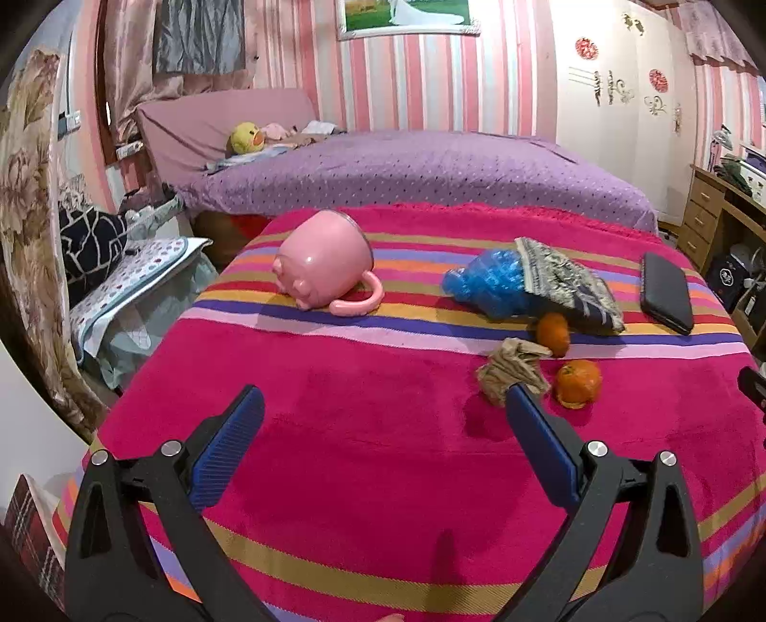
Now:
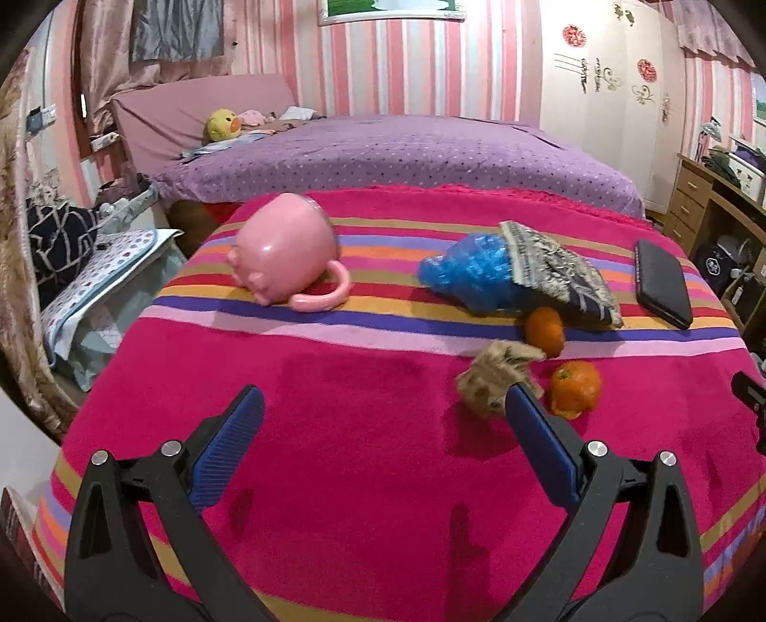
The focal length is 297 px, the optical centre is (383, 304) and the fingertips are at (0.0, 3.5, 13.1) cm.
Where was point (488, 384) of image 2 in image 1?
[502, 374]
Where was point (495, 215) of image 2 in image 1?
[511, 231]
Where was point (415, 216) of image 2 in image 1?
[440, 232]
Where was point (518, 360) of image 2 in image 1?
[528, 355]
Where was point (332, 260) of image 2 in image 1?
[366, 271]
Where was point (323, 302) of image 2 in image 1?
[359, 308]
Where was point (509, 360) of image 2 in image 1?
[520, 355]
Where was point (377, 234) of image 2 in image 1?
[406, 248]
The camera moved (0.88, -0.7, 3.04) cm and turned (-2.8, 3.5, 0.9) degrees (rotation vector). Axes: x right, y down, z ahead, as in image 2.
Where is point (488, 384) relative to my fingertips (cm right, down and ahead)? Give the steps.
Same point in image 1: (502, 374)
Lens distortion: small
With the camera's turn undone = (502, 374) rotated by (2.8, -3.5, -0.9) degrees = (481, 356)
Disparity in y = 356 - 384 = -28 px
Pixels from centre = 356 - 304 = 52 px
Depth = (focal length * move down - pixels from centre * move ahead) / disparity = (297 * (-0.7) - 52 * 3.04) / (-28) = (-207.9 - 158.08) / (-28) = -365.98 / (-28) = 13.1 cm
Right of the camera ~ 5.0 cm
Down from the camera ~ 3.8 cm
Offset = (right, down, depth) - fingertips = (5.0, 3.8, 13.1) - (0.0, 3.5, 13.1) = (5.0, 0.3, 0.0) cm
If I closed now, would that point be between the fingertips? no
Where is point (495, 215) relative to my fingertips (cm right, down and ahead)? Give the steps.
Same point in image 1: (511, 231)
Lens distortion: small
With the camera's turn undone = (511, 231) rotated by (2.8, -3.5, -0.9) degrees = (490, 216)
Disparity in x = 490 - 495 = -5 px, too small to triangulate
Estimated depth ~ 32.0 cm
Right of the camera ~ 13.2 cm
Down from the camera ~ -10.5 cm
Offset = (right, down, depth) - fingertips = (13.2, -10.5, 32.0) - (0.0, 3.5, 13.1) = (13.2, -14.0, 18.9) cm
If I closed now, would that point be between the fingertips? no
